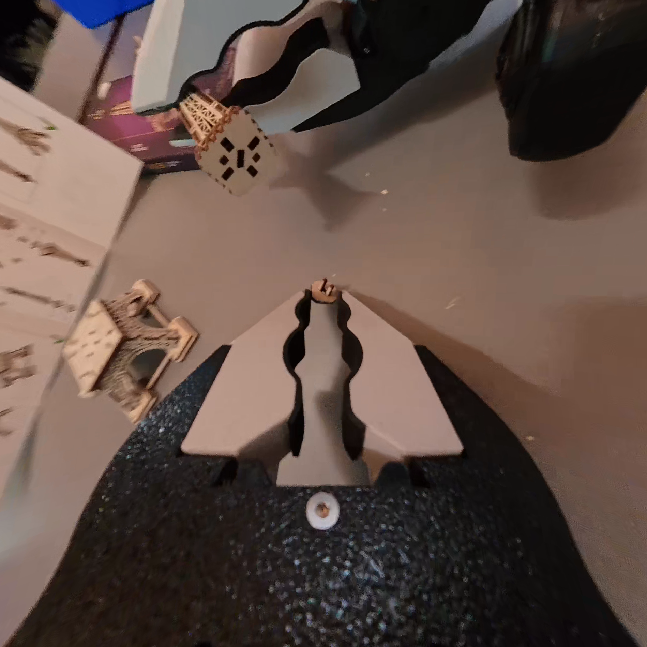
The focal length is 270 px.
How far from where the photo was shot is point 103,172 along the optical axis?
23.4 cm

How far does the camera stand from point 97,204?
0.799ft

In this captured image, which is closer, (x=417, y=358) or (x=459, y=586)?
(x=459, y=586)

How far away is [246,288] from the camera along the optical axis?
0.628 ft

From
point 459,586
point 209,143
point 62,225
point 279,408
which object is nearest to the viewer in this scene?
point 459,586

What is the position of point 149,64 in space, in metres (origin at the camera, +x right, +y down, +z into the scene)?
(-0.070, -0.105, 0.111)

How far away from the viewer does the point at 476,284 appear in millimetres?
135

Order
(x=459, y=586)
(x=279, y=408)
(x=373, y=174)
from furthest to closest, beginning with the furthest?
(x=373, y=174) > (x=279, y=408) > (x=459, y=586)

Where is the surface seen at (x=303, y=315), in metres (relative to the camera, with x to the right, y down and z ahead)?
(-0.009, -0.004, 0.122)

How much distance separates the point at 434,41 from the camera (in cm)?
11.7

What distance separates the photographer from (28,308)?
243 millimetres

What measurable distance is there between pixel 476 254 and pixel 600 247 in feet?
0.154

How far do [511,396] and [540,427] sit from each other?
0.60 inches

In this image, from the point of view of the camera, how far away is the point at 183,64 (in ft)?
0.356

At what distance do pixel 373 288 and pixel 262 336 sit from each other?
0.259 ft

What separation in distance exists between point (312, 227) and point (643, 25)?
0.145m

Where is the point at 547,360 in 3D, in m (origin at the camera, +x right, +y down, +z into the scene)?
(0.098, 0.016, 0.119)

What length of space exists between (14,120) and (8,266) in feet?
0.363

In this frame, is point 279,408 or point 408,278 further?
point 408,278

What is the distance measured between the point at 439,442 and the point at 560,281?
0.107m

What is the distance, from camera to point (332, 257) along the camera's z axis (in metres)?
0.169

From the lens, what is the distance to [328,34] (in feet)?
0.379

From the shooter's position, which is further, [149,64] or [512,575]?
[149,64]
